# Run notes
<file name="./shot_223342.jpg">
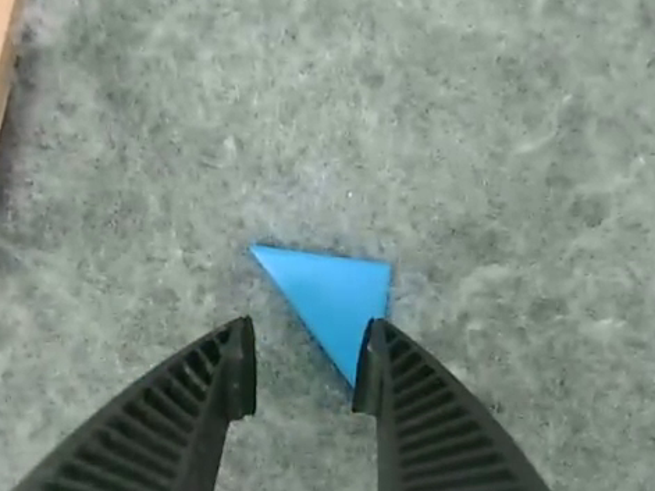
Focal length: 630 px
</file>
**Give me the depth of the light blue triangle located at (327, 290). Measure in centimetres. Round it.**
15 centimetres

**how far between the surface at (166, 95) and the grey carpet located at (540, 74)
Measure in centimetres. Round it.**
10 centimetres

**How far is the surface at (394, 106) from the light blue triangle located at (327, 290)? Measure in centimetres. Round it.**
5 centimetres

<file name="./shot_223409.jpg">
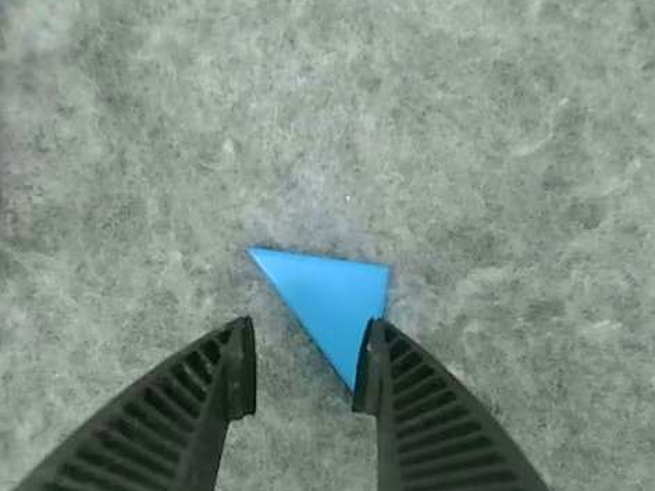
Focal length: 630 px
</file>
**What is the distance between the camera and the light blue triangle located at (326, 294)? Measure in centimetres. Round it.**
15 centimetres

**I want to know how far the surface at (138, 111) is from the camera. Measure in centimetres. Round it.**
15 centimetres

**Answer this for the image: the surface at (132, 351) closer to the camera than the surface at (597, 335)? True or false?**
true

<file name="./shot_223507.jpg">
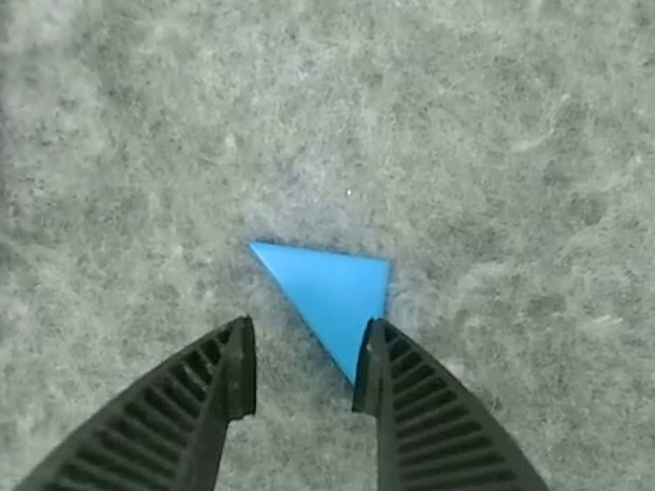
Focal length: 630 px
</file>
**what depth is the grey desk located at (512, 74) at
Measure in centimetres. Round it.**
17 centimetres

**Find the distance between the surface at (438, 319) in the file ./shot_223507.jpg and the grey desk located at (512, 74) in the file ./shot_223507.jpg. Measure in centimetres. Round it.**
7 centimetres

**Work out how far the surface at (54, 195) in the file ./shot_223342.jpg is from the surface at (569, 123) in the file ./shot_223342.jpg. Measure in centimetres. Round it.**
13 centimetres

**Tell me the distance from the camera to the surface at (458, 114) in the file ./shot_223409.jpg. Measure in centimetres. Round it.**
17 centimetres

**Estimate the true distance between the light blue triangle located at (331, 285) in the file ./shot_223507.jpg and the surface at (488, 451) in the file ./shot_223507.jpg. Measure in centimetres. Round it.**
6 centimetres

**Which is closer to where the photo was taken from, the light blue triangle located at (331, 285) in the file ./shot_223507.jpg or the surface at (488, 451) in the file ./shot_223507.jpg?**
the surface at (488, 451) in the file ./shot_223507.jpg

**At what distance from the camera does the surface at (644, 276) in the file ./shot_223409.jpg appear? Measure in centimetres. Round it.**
17 centimetres

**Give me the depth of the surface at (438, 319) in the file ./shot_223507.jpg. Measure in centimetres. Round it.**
16 centimetres

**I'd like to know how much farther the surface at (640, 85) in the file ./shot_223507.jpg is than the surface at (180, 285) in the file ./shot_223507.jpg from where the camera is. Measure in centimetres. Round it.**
3 centimetres

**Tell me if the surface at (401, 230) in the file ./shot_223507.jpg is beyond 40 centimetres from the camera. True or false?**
false

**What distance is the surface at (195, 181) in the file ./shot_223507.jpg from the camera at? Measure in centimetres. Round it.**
15 centimetres

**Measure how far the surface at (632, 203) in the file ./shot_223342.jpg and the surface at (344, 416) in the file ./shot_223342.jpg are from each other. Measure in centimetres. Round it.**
10 centimetres

